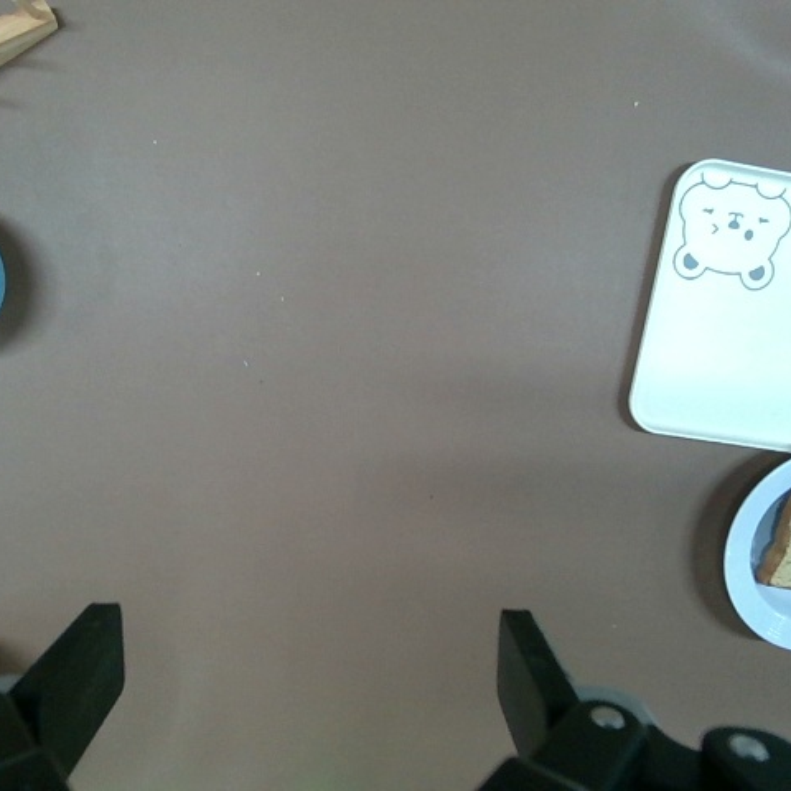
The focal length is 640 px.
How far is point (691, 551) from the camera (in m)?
0.667
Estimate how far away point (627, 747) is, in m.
0.099
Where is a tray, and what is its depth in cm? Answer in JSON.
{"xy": [755, 358], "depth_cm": 63.7}
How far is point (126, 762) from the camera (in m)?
0.669
